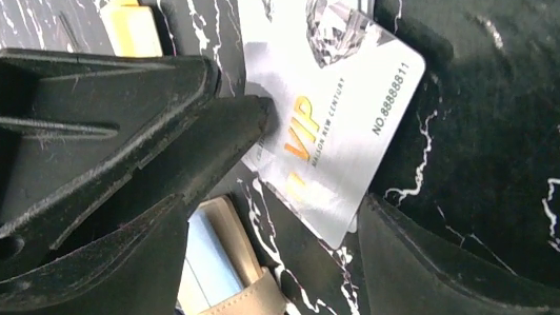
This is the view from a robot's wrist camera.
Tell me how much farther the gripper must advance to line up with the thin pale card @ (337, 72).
~19 mm
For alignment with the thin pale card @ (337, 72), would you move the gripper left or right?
right
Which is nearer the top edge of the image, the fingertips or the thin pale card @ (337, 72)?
the thin pale card @ (337, 72)
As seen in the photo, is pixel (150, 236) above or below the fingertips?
below
